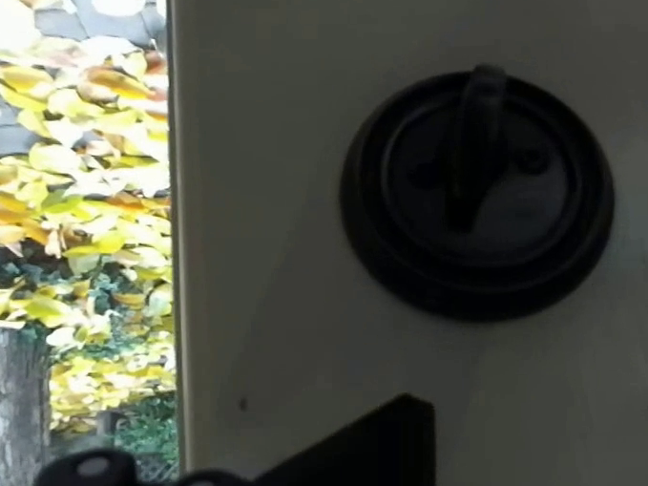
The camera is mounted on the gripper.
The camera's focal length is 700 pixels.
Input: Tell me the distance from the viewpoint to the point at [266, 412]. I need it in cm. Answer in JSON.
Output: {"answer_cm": 14.3}
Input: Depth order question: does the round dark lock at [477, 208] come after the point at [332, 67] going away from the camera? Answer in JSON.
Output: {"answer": false}
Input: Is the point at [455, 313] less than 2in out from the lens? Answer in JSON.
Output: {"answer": false}
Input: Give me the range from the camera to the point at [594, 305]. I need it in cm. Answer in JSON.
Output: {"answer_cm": 14.9}
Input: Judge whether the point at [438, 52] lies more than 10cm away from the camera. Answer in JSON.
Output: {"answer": true}
